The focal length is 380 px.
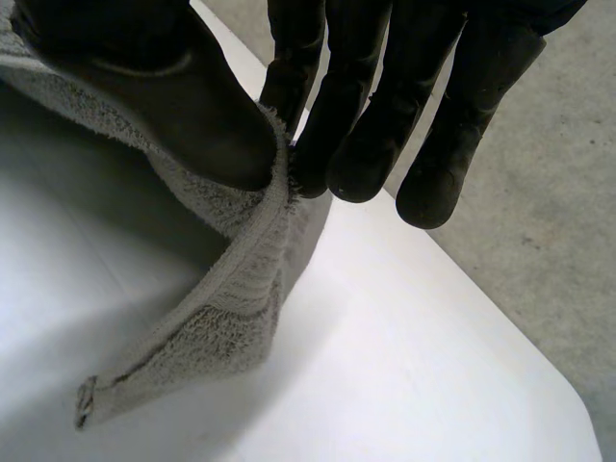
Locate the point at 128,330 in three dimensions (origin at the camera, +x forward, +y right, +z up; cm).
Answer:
(19.4, -9.0, -5.3)

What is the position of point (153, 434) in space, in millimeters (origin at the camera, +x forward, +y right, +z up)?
(170, -68, -94)

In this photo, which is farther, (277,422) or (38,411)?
(277,422)

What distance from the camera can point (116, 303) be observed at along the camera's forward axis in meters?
0.200

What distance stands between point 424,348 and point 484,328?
19.7 cm

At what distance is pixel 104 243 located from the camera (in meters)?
0.219

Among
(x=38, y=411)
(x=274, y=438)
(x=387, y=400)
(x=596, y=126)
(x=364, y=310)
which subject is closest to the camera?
(x=38, y=411)

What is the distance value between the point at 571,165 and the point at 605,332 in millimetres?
258

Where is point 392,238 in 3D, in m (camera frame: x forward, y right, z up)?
(0.541, 0.125, -0.015)

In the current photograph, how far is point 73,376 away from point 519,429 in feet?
1.353

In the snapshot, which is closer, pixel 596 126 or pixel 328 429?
pixel 328 429

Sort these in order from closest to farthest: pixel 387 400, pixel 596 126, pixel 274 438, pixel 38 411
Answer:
1. pixel 38 411
2. pixel 274 438
3. pixel 387 400
4. pixel 596 126

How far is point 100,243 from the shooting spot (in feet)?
0.713

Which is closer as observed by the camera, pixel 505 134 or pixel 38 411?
pixel 38 411

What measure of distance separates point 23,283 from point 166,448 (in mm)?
102

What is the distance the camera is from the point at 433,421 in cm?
30.1

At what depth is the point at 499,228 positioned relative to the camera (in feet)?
2.002

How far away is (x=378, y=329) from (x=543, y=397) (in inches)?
12.14

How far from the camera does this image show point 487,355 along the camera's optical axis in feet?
1.514

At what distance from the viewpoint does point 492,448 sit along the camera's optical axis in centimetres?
33.0

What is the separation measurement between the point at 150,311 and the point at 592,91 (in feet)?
2.043

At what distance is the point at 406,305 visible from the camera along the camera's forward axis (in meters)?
0.417

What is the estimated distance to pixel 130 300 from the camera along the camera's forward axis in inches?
8.10
